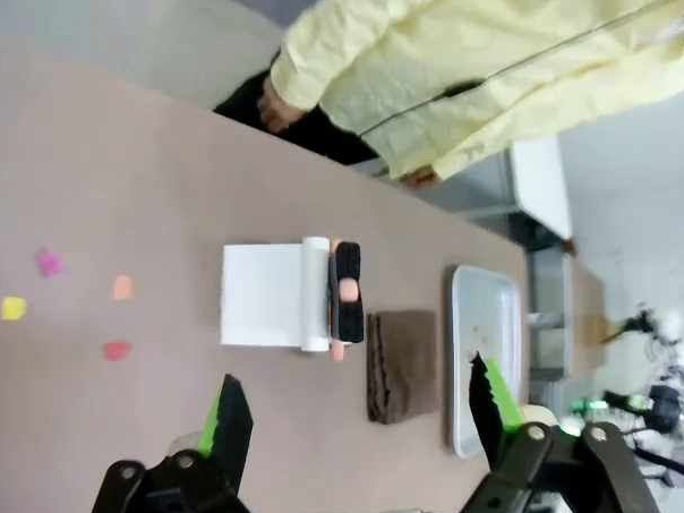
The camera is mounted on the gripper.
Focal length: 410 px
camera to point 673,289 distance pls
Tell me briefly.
2685 millimeters, roughly.
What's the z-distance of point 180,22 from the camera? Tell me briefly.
Estimated at 1308 millimeters.
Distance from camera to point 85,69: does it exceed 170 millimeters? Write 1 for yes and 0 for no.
1
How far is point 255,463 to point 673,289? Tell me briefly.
My estimate is 3718 millimeters.
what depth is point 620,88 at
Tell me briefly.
The depth is 473 millimeters.
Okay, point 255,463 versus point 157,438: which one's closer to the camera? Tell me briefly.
It looks like point 157,438 is nearer.
